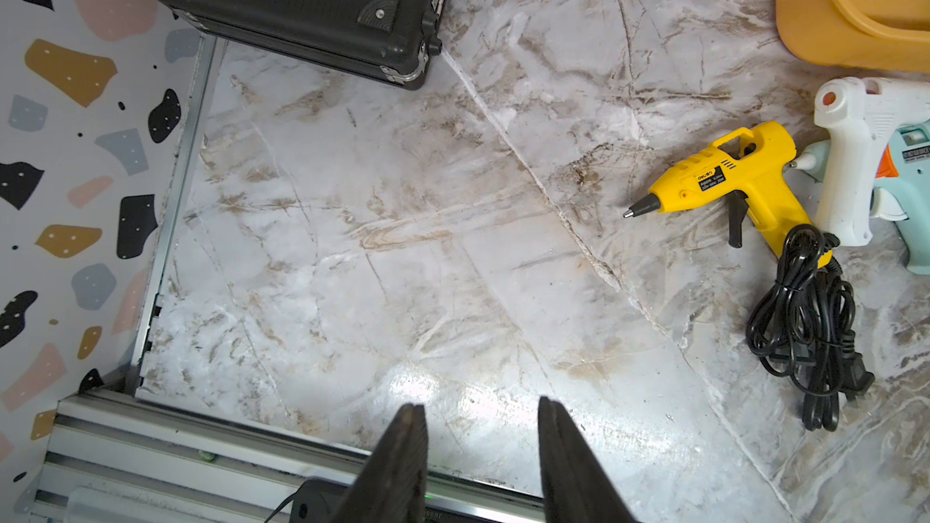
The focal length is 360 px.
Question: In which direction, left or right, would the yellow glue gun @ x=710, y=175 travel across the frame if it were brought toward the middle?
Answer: left

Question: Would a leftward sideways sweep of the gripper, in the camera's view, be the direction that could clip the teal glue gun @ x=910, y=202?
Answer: no

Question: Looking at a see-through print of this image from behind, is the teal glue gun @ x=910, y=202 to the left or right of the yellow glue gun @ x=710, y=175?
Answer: left

